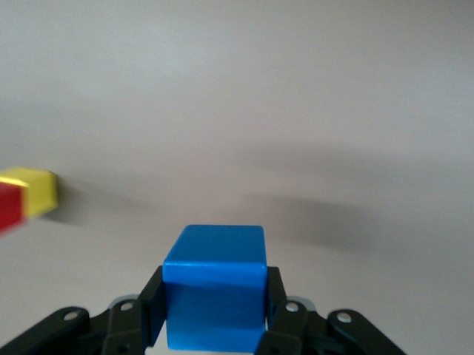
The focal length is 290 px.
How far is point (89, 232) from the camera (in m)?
0.405
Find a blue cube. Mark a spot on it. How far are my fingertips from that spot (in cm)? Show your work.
Where the fingertips would meet: pixel (220, 282), depth ≈ 16.4 cm
Blue cube: pixel (215, 295), depth ≈ 13.1 cm
Forward = object depth − fingertip depth = 13.1 − 16.4 = -3.3 cm
Right of the fingertips ≈ 0.0 cm
Down from the fingertips ≈ -0.6 cm
Total distance = √(forward² + right² + down²) = √((-3.3)² + 0.0² + (-0.6)²) = 3.4 cm
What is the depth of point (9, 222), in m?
0.329
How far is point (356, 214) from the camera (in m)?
0.368
